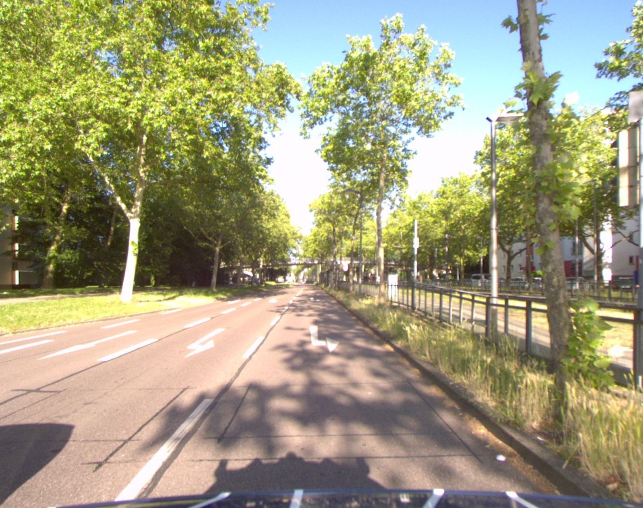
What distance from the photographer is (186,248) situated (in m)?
63.0

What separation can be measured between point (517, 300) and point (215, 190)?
65.9 feet

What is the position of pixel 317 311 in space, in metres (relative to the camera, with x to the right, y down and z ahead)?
(-0.30, 2.86, 20.19)

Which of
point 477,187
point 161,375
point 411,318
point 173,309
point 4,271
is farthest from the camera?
point 477,187

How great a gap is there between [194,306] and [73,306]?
25.0 ft

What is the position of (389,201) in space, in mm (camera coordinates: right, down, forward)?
(4701, -3676, 30319)

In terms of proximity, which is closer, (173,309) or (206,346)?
(206,346)

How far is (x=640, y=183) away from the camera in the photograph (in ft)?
19.6

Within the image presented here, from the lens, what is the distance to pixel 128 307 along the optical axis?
20.6m

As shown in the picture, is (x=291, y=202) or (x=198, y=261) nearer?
(x=198, y=261)

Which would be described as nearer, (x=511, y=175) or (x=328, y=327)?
(x=328, y=327)

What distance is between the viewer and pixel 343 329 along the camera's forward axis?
1316 centimetres

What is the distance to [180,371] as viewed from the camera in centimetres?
757

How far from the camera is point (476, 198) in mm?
40512

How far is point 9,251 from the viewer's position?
110ft

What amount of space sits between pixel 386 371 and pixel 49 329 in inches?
496

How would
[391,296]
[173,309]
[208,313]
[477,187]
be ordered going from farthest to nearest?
[477,187]
[173,309]
[208,313]
[391,296]

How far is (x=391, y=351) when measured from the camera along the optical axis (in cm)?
867

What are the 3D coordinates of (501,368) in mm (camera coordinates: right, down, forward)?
(2768, 1787, 6495)

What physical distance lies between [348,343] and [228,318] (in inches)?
353

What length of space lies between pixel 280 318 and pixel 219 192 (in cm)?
1151

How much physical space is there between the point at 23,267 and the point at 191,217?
19036 millimetres

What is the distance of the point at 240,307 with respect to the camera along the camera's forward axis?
961 inches
